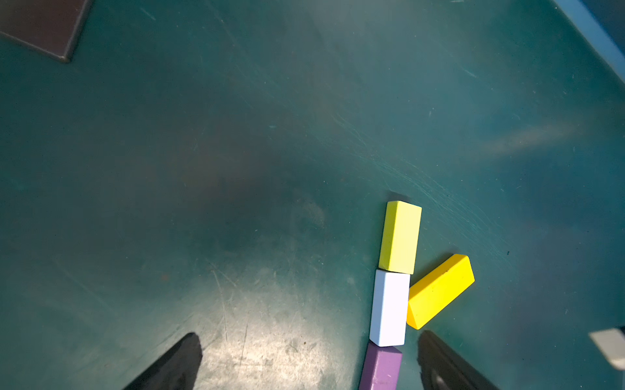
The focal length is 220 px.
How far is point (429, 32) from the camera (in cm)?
23.1
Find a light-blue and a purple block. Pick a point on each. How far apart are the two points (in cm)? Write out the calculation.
Light-blue: pixel (389, 307), depth ~ 19.0 cm
Purple block: pixel (380, 368), depth ~ 18.6 cm
Difference across the image ~ 4.7 cm
Depth difference = 19.0 - 18.6 = 0.4 cm
Straight-line distance = sqrt(difference across the image**2 + depth difference**2) = sqrt(4.7**2 + 0.4**2) = 4.7 cm
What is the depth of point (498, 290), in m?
0.267
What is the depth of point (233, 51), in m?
0.159
